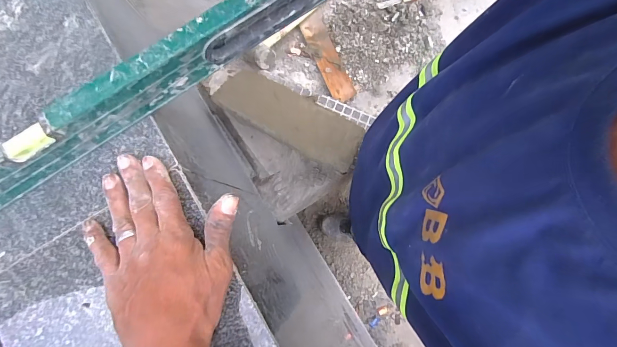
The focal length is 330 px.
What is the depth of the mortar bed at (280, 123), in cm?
70.2
